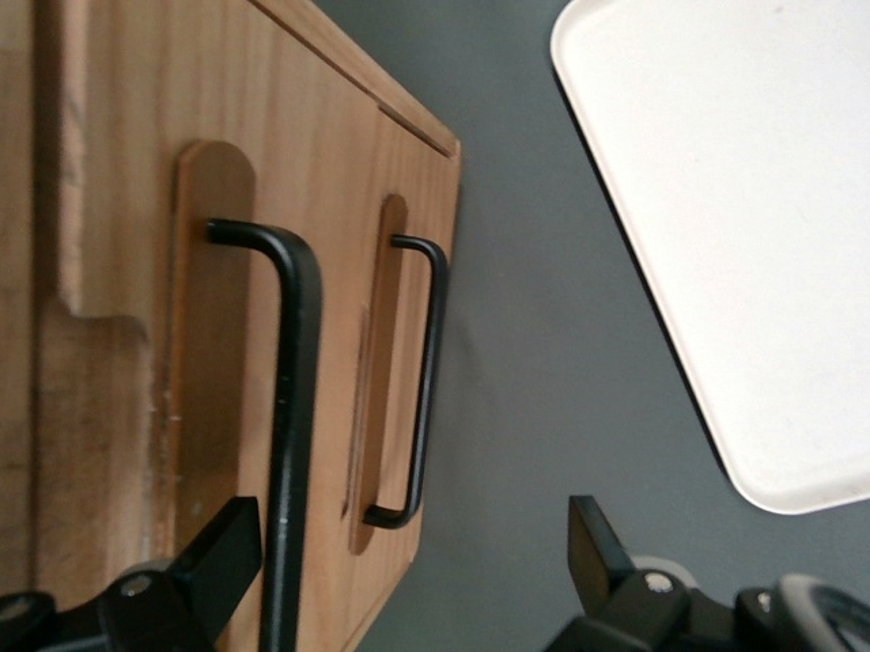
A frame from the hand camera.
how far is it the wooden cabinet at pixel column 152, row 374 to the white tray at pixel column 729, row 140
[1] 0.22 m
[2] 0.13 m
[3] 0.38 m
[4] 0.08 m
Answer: [3] 0.38 m
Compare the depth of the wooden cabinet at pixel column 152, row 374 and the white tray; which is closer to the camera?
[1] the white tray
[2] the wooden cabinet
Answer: [2] the wooden cabinet
